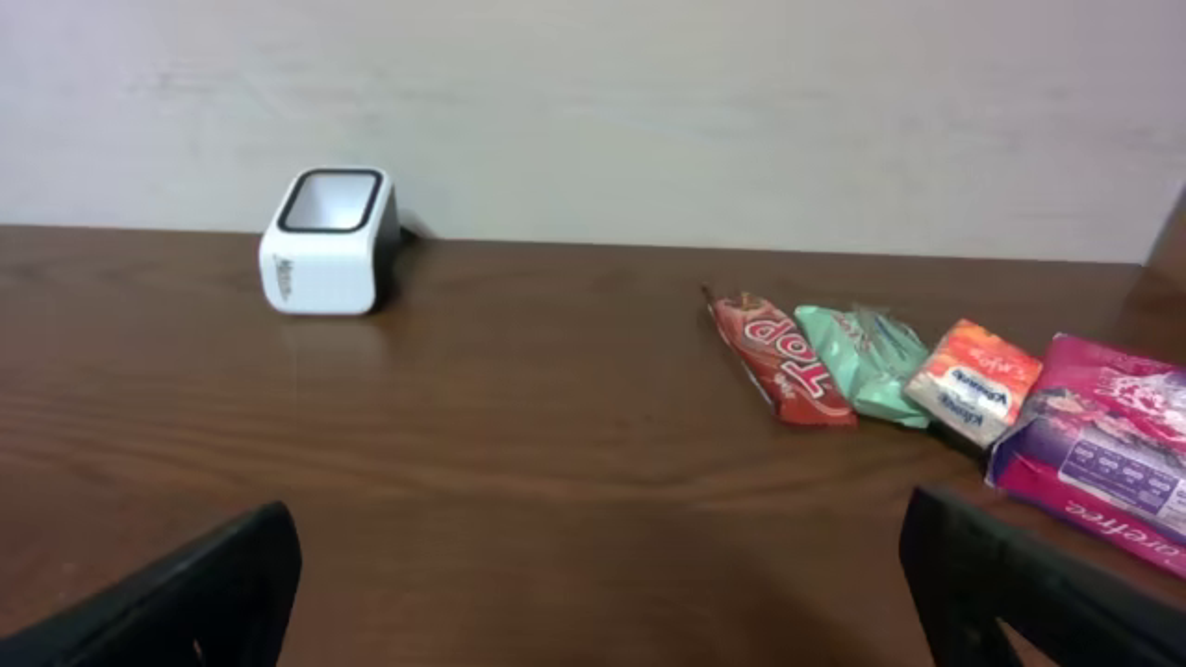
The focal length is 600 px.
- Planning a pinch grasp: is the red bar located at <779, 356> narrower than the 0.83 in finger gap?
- no
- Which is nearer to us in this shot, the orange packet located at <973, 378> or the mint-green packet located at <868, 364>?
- The orange packet is in front.
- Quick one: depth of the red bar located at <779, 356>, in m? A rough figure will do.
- Estimated at 0.41 m.
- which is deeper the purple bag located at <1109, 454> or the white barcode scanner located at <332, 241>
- The white barcode scanner lies farther out.
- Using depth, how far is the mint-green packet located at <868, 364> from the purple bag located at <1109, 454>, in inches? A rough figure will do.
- Estimated: 5 in.
